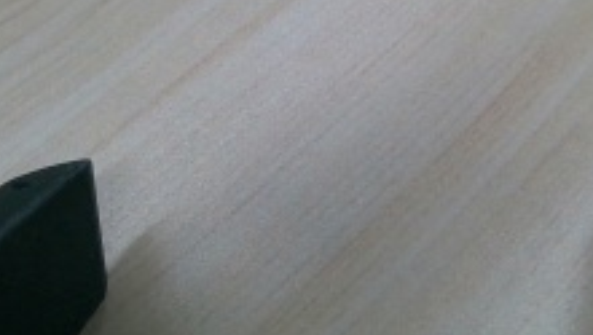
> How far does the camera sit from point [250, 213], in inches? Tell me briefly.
Measured from the camera, point [250, 213] is 4 inches away.
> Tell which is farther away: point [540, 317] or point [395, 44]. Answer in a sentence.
When point [540, 317] and point [395, 44] are compared by camera distance, the farther is point [395, 44].
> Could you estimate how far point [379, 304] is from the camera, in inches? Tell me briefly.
The photo places point [379, 304] at a depth of 4 inches.
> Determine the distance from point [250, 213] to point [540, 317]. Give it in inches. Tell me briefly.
As the crow flies, point [250, 213] to point [540, 317] is 2 inches.
